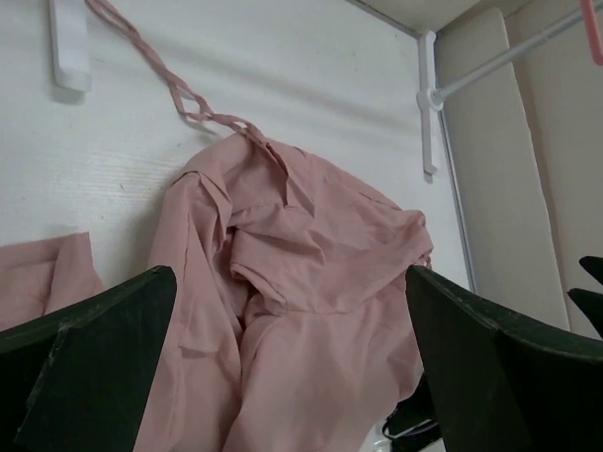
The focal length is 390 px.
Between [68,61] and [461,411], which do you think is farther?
[68,61]

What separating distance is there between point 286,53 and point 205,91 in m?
0.179

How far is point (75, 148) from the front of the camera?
39.9 centimetres

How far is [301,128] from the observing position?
0.602 metres

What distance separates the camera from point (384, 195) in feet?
2.270

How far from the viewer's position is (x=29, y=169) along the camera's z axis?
0.371 metres

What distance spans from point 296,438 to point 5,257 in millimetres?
350

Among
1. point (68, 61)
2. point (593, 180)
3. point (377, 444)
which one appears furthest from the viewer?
point (593, 180)

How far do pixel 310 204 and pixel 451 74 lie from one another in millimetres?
671

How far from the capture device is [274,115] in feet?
1.880

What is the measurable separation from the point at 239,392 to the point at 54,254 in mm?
227

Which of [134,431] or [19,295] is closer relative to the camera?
[134,431]

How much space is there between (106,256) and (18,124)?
0.151m

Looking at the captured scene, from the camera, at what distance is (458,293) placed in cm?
10.8

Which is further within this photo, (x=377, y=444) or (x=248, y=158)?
(x=377, y=444)

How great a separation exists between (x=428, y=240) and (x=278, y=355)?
0.312 meters

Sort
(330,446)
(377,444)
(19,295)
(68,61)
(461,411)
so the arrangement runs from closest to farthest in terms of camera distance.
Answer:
(461,411) → (19,295) → (68,61) → (330,446) → (377,444)

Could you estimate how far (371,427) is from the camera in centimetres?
51.0

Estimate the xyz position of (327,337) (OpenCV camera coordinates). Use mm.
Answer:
(33, 138, 478)

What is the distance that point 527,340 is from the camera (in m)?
0.074

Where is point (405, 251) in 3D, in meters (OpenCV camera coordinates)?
(0.157, 0.039, 0.580)

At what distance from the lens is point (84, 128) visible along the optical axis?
40.9cm

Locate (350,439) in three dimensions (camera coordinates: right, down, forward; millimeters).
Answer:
(62, 269, 481)
